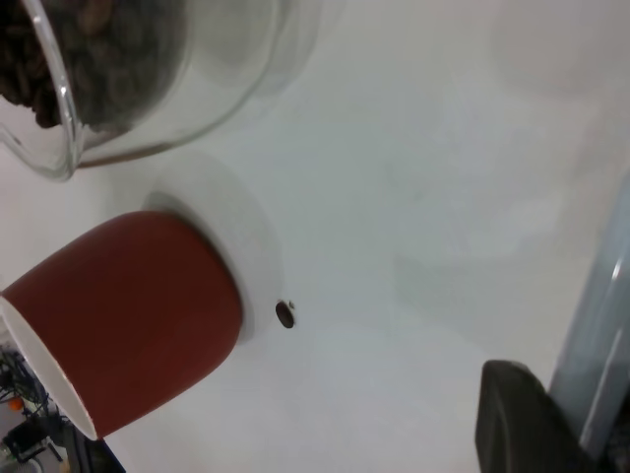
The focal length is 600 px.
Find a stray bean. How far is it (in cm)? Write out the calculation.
Pixel: (285, 314)
Opposite edges: (278, 302), (291, 327)
Apparent size = √((291 − 278)² + (327 − 302)²) = 28 px
True size ≈ 1.4 cm
Depth = focal length × true size ÷ apparent size = 600 × 1.4 ÷ 28 = 30.0 cm
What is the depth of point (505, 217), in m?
0.17
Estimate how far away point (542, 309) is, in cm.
17.4
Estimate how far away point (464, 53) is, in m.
0.15
